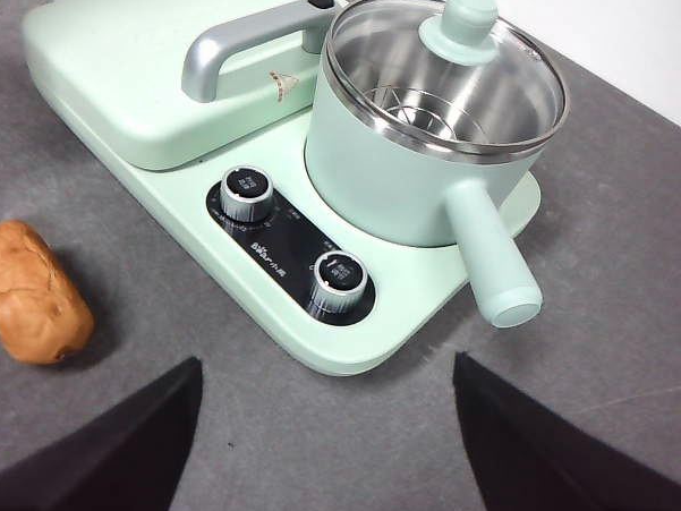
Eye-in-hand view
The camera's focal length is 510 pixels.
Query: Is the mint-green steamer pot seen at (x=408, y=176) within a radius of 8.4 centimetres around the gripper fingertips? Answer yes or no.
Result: no
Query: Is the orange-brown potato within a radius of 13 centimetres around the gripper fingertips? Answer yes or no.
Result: no
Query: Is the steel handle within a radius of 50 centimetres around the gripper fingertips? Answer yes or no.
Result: yes
